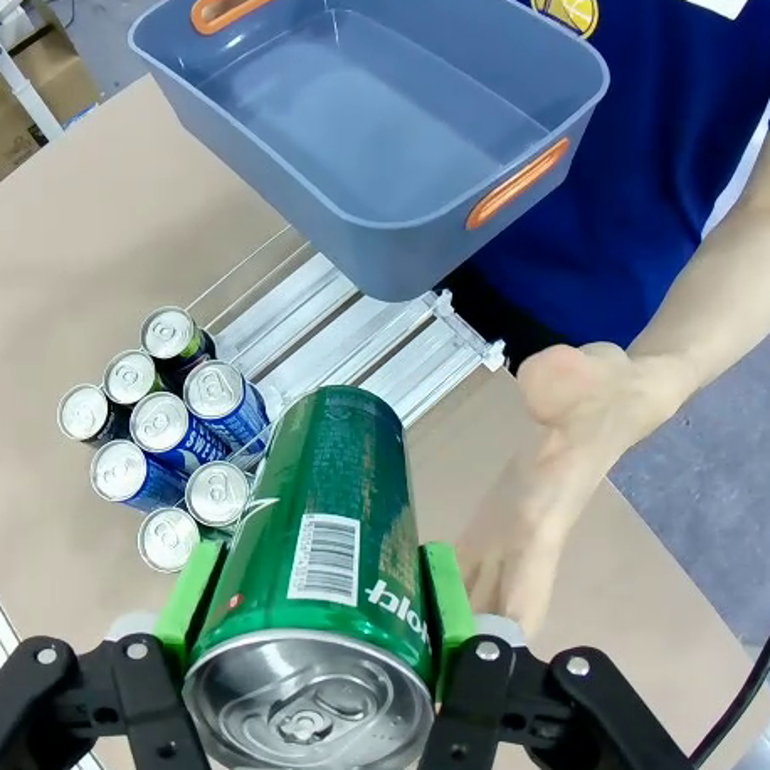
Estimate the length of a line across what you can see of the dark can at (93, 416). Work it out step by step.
Physical size ≈ 5.2 cm
Edge pixels: (93, 385), (93, 443)
Apparent size = 443 - 385 = 58 px
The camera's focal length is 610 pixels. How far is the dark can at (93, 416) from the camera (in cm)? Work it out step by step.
Depth = focal length * physical size / apparent size = 610 * 5.2 / 58 = 54.7 cm
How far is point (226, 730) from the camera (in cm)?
9.9
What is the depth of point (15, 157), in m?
1.740
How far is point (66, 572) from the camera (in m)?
0.610
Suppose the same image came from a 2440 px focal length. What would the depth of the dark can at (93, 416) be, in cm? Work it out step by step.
Depth = focal length * physical size / apparent size = 2440 * 5.2 / 58 = 218.8 cm
